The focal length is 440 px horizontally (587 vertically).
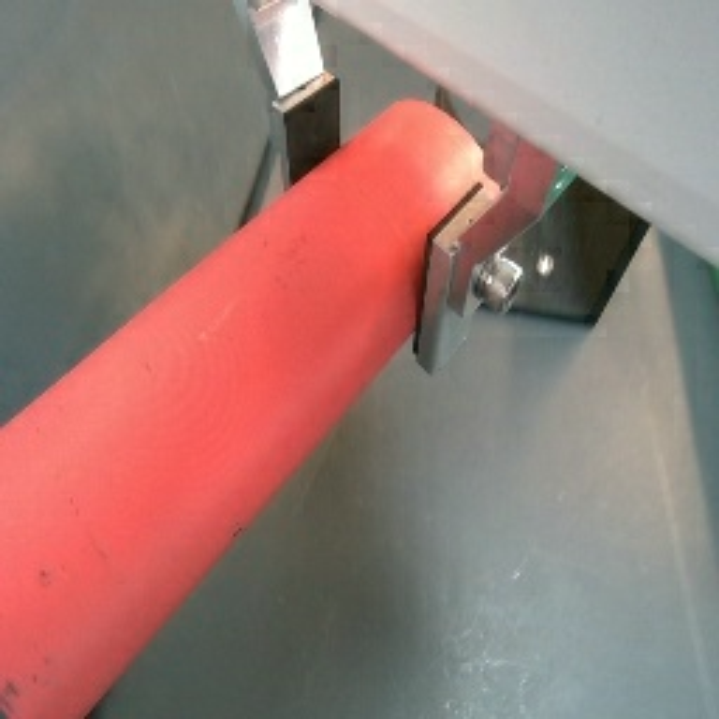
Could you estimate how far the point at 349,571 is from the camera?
7.88 inches

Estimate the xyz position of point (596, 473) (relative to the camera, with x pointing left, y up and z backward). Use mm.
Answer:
(-125, -43, -221)

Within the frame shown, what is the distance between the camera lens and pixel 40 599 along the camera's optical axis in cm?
8.7

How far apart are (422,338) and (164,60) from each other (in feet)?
0.771

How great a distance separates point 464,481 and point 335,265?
5.29 inches

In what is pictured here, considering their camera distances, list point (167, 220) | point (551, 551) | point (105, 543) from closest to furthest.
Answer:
point (105, 543) → point (551, 551) → point (167, 220)

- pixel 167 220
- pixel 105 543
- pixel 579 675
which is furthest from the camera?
pixel 167 220

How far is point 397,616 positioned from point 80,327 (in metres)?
0.175

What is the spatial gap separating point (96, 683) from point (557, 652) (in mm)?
174

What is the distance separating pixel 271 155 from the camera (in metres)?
0.330

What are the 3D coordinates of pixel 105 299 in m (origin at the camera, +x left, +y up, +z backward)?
(0.121, 0.022, -0.213)

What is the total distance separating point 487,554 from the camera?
0.667 ft

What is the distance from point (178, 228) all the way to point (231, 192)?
0.049 metres

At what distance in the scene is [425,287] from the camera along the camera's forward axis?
133 mm

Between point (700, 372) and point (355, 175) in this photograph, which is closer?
point (355, 175)

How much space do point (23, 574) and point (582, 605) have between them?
206 millimetres

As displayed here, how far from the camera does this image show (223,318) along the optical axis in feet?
0.355

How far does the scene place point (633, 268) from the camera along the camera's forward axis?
0.283m

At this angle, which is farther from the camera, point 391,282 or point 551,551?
point 551,551

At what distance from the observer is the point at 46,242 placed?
20.0 cm

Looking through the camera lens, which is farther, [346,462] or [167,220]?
[167,220]

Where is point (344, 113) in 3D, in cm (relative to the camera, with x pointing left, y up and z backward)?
(0.6, 15.0, -35.5)

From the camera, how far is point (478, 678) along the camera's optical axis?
0.181m
